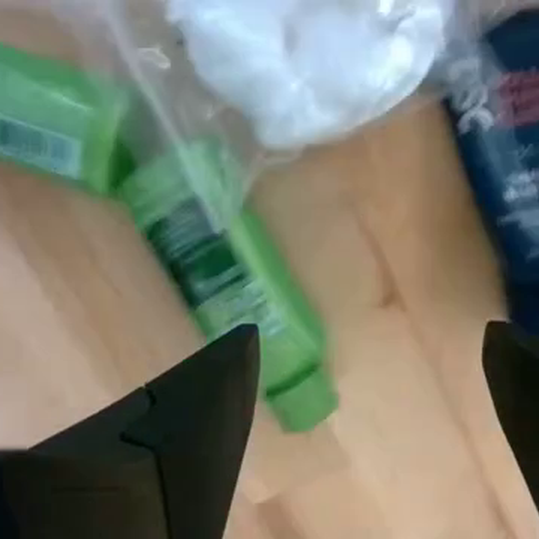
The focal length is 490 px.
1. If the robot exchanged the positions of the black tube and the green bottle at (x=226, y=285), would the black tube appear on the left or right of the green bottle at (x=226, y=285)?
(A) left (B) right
(A)
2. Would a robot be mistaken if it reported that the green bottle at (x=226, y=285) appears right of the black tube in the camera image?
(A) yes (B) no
(A)
